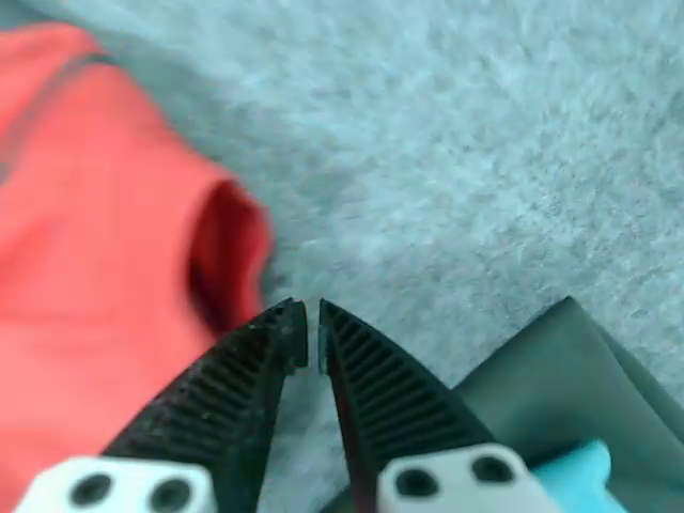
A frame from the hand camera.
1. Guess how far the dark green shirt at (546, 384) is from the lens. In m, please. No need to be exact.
0.15 m.
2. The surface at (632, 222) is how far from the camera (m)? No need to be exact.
0.15 m.
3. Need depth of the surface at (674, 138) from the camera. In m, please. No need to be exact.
0.15 m.
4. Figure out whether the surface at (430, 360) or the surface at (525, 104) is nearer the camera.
The surface at (525, 104).
